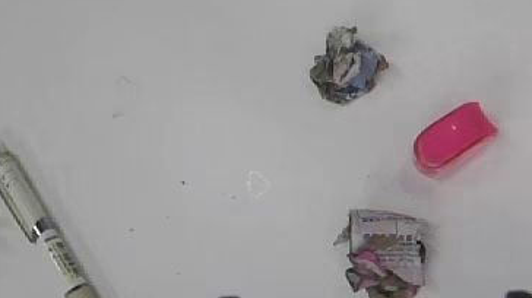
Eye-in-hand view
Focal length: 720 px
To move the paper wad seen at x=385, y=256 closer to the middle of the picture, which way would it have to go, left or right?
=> left
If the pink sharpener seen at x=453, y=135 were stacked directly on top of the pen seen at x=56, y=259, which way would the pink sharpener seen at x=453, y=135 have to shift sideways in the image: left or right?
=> left
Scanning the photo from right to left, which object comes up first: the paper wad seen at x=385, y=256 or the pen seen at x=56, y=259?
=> the paper wad
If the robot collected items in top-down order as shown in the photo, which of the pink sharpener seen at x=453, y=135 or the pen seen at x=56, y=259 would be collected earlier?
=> the pink sharpener
